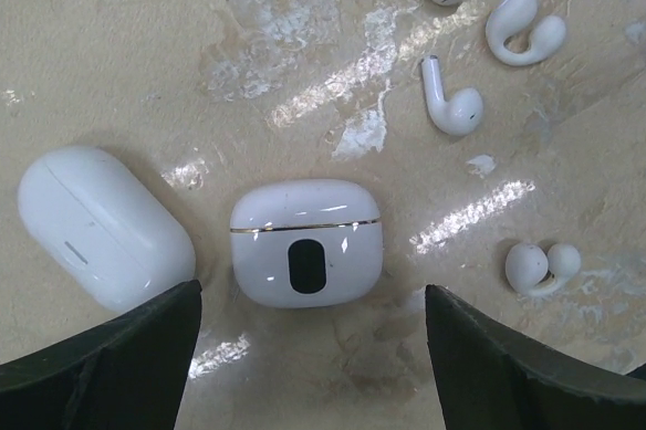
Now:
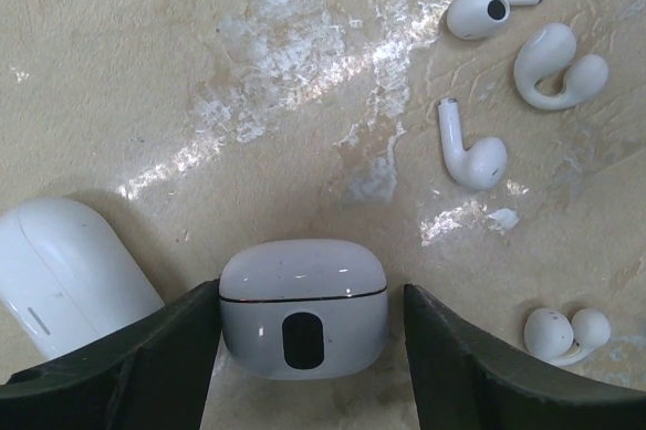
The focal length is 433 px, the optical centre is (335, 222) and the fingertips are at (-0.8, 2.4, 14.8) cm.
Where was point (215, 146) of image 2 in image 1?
[224, 101]
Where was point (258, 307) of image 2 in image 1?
[265, 236]
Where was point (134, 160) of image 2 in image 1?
[151, 115]
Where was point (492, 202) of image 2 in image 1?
[472, 149]
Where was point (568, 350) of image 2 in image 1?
[543, 280]
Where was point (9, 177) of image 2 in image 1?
[37, 132]
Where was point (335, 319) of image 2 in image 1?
[335, 245]
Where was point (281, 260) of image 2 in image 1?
[286, 193]
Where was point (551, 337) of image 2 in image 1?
[528, 263]
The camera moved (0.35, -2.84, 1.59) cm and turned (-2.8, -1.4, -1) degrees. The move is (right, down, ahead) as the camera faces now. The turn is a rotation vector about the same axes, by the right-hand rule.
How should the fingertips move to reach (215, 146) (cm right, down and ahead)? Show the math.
In image 1: (224, 101)
Lens distortion: small
With the camera's turn undone = (224, 101) rotated by (2.8, 1.4, 1) degrees = (236, 77)
Shift in y = 77 - 146 = -69 px
Pixels from centre = 77 - 222 = -145 px
Depth = (focal length × move down - pixels from centre × move ahead) / shift = (433 × (-2.84) - (-145) × 1.59) / (-69) = (-1229.72 - (-230.55)) / (-69) = -999.17 / (-69) = 14.5 cm
Right of the camera = (x - centre x) × depth / focal length = (215 - 335) × 14.5 / 433 = -4.0 cm
Down from the camera = (y - centre y) × depth / focal length = (146 - 222) × 14.5 / 433 = -2.5 cm
Offset = (right, down, depth) - fingertips = (-4.0, -2.5, 14.5) - (-0.8, 2.4, 14.8) = (-3.2, -4.9, -0.3) cm
Between the fingers? no
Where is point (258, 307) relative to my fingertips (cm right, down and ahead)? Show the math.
In image 1: (265, 236)
Lens distortion: small
With the camera's turn undone = (265, 236) rotated by (2.8, 1.4, 1) degrees = (276, 214)
Shift in y = 214 - 307 = -93 px
Pixels from centre = 214 - 222 = -8 px
Depth = (focal length × move down - pixels from centre × move ahead) / shift = (433 × (-2.84) - (-8) × 1.59) / (-93) = (-1229.72 - (-12.72)) / (-93) = -1217 / (-93) = 13.1 cm
Right of the camera = (x - centre x) × depth / focal length = (258 - 335) × 13.1 / 433 = -2.3 cm
Down from the camera = (y - centre y) × depth / focal length = (307 - 222) × 13.1 / 433 = 2.6 cm
Offset = (right, down, depth) - fingertips = (-2.3, 2.6, 13.1) - (-0.8, 2.4, 14.8) = (-1.5, 0.2, -1.7) cm
Between the fingers? maybe
